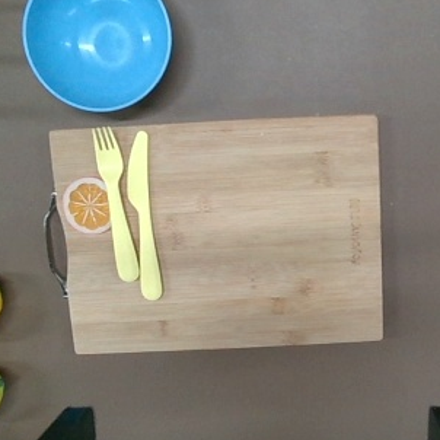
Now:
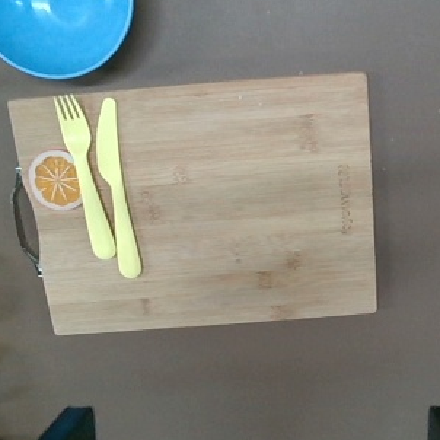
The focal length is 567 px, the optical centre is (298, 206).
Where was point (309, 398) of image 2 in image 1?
[316, 424]
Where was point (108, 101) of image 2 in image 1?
[141, 134]
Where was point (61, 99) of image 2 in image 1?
[99, 131]
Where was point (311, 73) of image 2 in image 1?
[326, 115]
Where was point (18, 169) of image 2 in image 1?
[53, 194]
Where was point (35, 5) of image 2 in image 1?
[82, 46]
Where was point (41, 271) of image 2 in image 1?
[67, 292]
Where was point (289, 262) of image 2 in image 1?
[301, 290]
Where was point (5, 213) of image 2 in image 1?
[37, 235]
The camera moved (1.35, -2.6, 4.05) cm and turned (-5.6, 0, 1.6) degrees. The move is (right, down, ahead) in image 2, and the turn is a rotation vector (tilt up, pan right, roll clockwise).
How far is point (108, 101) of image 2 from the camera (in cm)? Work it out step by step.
In image 1: (141, 134)
Lens distortion: small
Without the rotation = (141, 134) rotated by (5.6, 0, -1.6) degrees = (136, 81)
Shift in x = 136 - 108 = 28 px
Pixels from centre = 136 - 298 = -162 px
Depth = (focal length × move right - pixels from centre × move ahead) / shift = (567 × 1.35 - (-162) × 4.05) / 28 = (765.45 - (-656.1)) / 28 = 1421.55 / 28 = 50.8 cm
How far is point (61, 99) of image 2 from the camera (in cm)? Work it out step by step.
In image 1: (99, 131)
Lens distortion: small
Without the rotation = (99, 131) rotated by (5.6, 0, -1.6) degrees = (93, 79)
Shift in x = 93 - 61 = 32 px
Pixels from centre = 93 - 298 = -205 px
Depth = (focal length × move right - pixels from centre × move ahead) / shift = (567 × 1.35 - (-205) × 4.05) / 32 = (765.45 - (-830.25)) / 32 = 1595.7 / 32 = 49.9 cm
